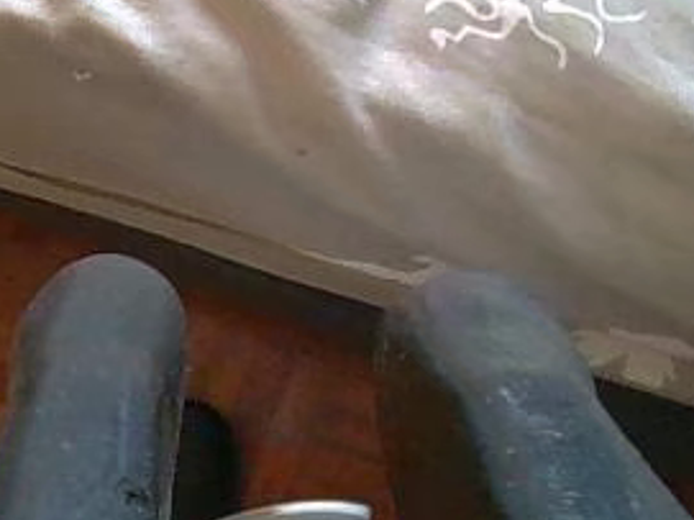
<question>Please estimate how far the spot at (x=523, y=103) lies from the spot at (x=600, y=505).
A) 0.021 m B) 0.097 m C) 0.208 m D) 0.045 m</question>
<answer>C</answer>
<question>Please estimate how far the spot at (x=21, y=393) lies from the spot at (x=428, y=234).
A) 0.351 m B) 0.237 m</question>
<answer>B</answer>
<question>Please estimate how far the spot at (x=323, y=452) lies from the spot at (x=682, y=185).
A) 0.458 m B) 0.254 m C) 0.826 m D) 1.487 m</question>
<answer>A</answer>
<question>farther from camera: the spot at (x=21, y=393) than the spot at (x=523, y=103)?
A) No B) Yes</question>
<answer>A</answer>
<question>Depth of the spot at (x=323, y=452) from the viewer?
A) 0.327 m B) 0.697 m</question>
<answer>B</answer>
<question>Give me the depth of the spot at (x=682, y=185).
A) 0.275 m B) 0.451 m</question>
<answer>A</answer>
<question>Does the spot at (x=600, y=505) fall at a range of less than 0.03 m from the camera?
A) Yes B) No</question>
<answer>B</answer>
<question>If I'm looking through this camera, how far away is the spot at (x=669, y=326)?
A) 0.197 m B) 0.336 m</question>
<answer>B</answer>
